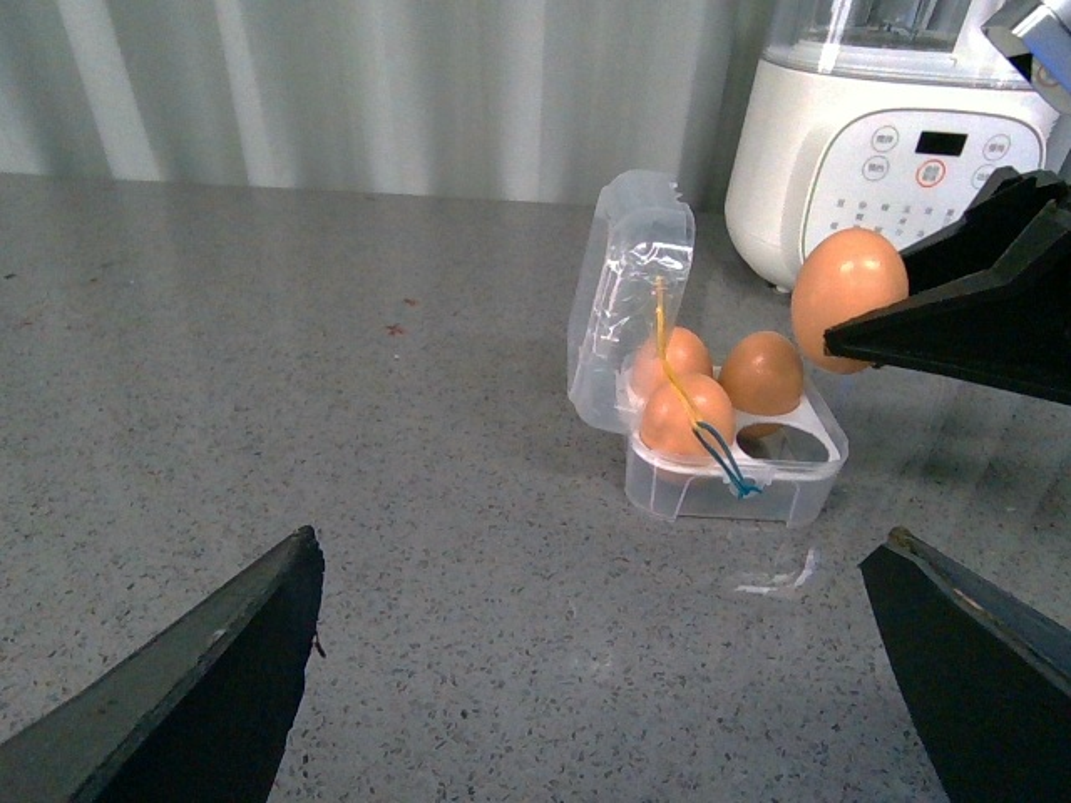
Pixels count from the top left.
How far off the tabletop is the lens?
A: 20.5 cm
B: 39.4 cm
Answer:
A: 20.5 cm
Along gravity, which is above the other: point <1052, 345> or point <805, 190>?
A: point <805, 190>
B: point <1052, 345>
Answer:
B: point <1052, 345>
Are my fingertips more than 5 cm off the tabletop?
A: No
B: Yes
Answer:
B: Yes
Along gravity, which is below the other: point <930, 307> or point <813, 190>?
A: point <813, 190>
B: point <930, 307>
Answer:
A: point <813, 190>
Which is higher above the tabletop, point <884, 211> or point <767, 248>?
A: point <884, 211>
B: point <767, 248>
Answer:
A: point <884, 211>
